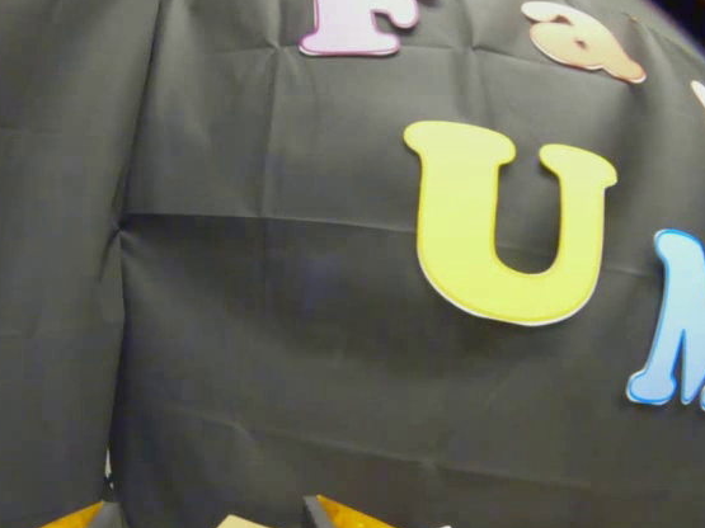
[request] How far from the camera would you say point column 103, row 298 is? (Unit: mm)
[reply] 605 millimetres
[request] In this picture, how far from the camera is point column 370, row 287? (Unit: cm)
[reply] 62.0 centimetres
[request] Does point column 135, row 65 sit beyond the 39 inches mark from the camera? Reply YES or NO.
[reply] NO
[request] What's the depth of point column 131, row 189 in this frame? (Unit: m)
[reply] 0.674 metres
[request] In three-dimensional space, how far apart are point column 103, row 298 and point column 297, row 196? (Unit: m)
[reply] 0.394 metres
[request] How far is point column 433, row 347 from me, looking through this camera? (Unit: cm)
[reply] 60.1 centimetres
